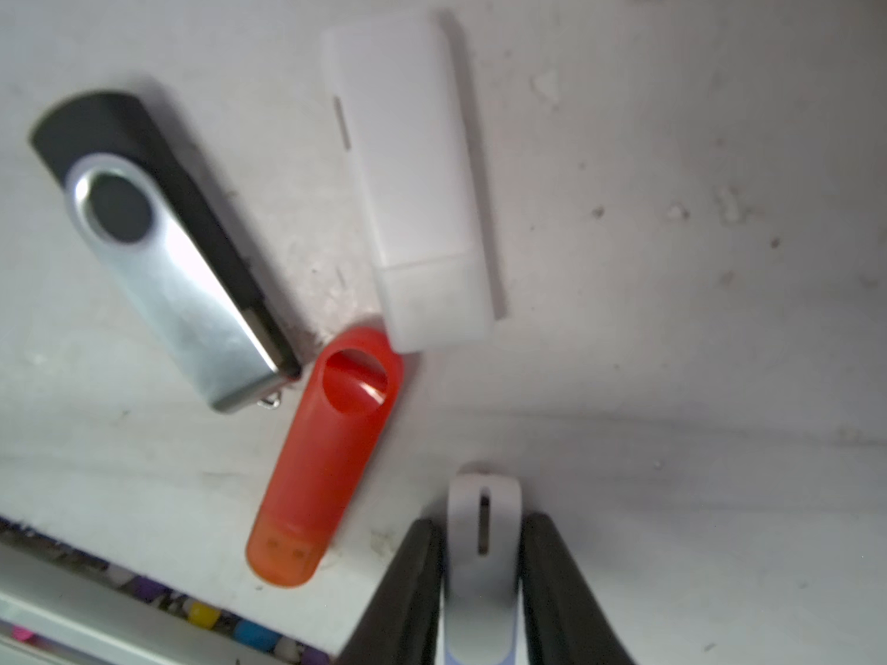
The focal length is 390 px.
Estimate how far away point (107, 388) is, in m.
0.085
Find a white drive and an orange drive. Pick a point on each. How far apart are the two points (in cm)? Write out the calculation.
White drive: pixel (414, 170), depth: about 6.8 cm
Orange drive: pixel (329, 450), depth: about 8.1 cm
Difference in the image plane: about 5.3 cm
Depth difference = 8.1 - 6.8 = 1.3 cm
Total distance = sqrt(difference in the image plane^2 + depth difference^2) = sqrt(5.3^2 + 1.3^2) = 5.5 cm
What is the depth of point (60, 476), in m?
0.092
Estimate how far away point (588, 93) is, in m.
0.067
